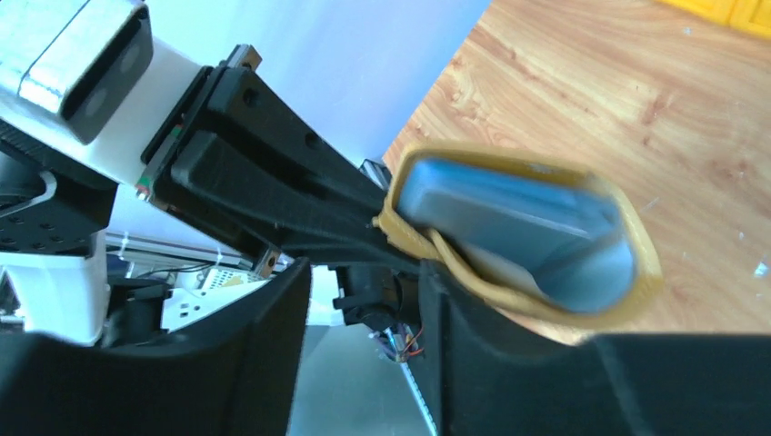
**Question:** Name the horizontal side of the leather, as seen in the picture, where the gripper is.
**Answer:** left

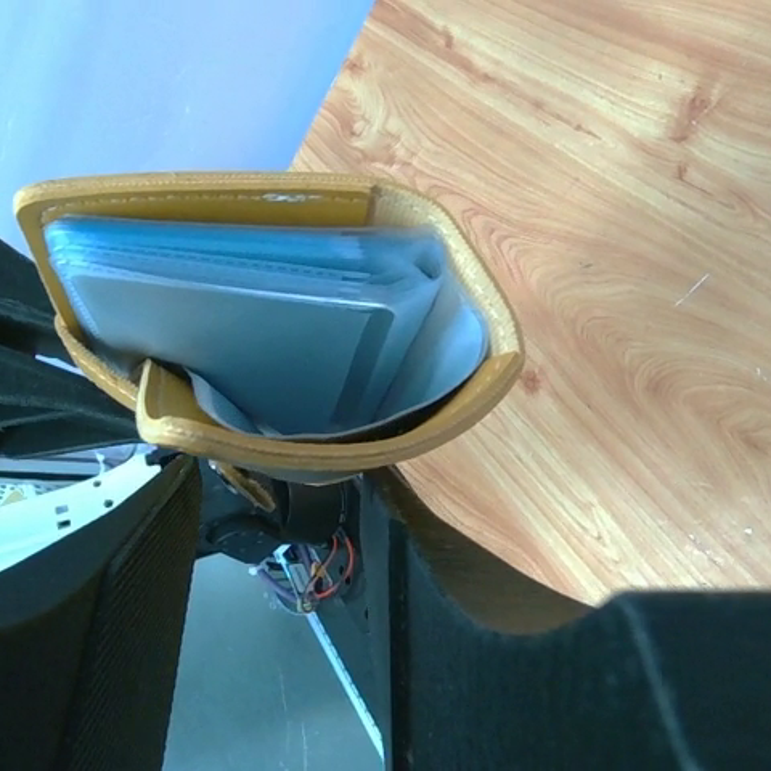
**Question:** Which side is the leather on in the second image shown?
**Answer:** left

